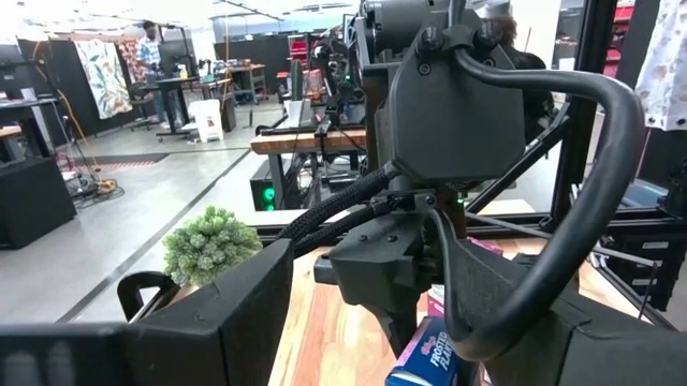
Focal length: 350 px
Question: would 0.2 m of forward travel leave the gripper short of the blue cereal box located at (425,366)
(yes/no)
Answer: No.

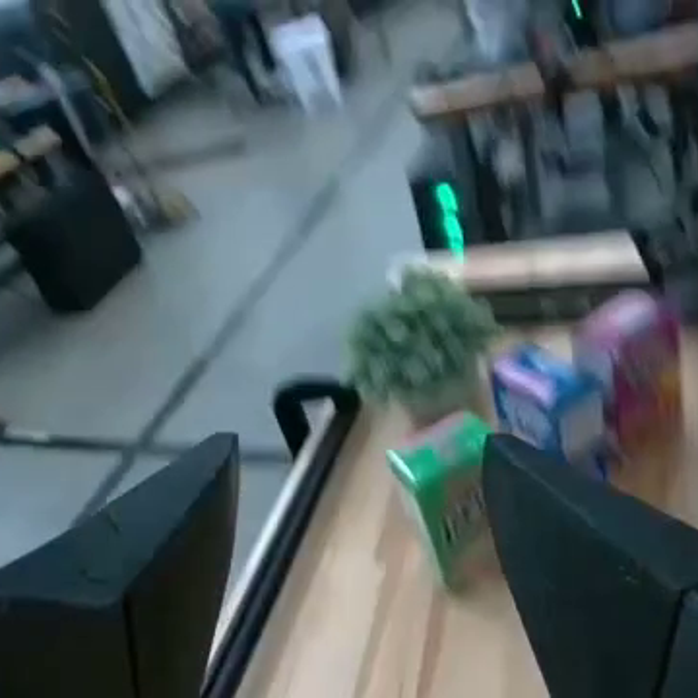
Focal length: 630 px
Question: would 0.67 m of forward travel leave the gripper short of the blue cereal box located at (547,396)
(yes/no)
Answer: No.

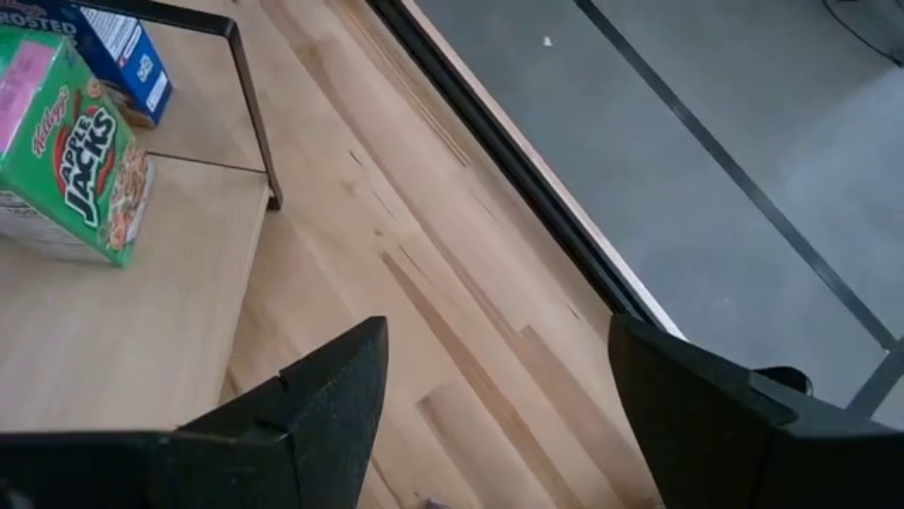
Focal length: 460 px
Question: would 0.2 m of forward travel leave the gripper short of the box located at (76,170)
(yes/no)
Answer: No.

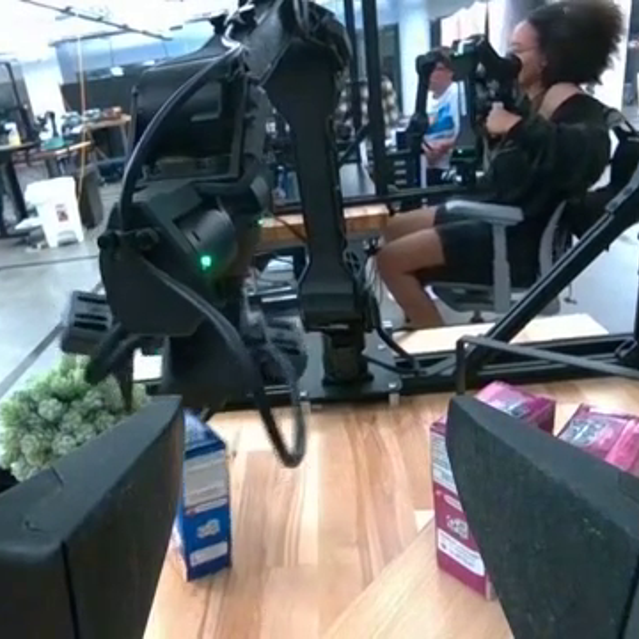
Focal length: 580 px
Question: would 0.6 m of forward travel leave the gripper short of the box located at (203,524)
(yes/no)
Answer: No.

